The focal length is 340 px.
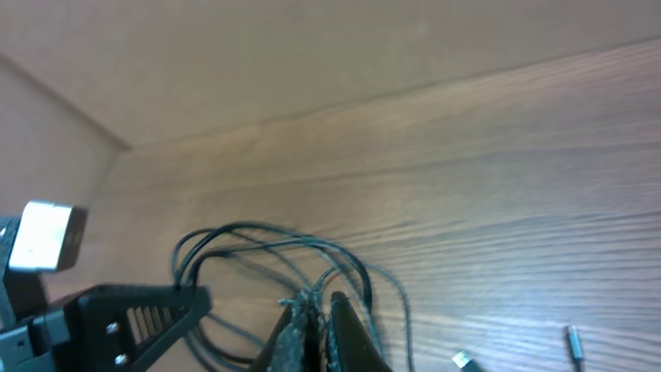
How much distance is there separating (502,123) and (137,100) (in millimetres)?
747

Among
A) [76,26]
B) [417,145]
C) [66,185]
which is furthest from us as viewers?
[66,185]

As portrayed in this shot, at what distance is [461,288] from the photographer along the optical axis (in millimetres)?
396

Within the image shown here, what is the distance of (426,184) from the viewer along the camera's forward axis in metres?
0.48

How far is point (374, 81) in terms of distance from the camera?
0.59 meters

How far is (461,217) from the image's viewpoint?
1.438 feet

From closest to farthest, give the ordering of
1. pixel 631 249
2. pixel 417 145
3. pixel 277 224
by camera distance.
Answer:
pixel 631 249
pixel 417 145
pixel 277 224

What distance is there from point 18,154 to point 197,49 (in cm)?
53.8

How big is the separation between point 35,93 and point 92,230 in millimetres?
359

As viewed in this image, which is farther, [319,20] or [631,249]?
[319,20]

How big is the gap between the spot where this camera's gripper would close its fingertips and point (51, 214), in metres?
0.21

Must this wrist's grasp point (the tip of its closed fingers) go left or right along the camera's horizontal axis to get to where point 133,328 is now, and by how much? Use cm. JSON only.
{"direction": "left", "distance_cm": 13.3}

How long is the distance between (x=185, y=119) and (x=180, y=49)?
21.3 cm

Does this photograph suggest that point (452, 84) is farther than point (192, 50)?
No

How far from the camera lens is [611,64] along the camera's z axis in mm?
453

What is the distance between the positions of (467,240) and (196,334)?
1.419 ft

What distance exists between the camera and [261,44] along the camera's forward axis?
0.57 metres

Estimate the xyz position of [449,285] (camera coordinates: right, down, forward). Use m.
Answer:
(0.147, 0.123, 0.403)

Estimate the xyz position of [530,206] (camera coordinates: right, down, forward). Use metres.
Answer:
(0.248, 0.027, 0.409)

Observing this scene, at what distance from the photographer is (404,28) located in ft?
1.64

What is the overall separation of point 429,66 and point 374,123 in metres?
0.13

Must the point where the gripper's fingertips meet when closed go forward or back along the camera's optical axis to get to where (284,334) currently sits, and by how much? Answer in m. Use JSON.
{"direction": "back", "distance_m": 0.028}

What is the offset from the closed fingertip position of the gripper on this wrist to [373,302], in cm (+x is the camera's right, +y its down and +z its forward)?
(5.9, 11.8, 33.9)

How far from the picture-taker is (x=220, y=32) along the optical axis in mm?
564

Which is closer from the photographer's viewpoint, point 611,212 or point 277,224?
point 611,212

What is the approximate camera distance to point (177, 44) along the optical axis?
60.3cm

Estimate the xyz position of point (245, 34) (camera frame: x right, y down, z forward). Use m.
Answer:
(-0.138, -0.250, 0.559)
